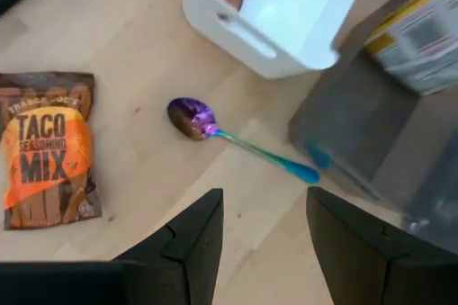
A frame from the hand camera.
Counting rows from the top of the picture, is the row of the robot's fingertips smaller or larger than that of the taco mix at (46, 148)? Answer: larger
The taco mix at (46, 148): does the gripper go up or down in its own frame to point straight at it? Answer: down
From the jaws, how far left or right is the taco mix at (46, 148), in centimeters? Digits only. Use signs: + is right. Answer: -15.5
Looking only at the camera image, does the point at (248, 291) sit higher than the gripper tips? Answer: no
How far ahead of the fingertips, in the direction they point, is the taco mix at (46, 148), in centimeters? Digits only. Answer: 10.9
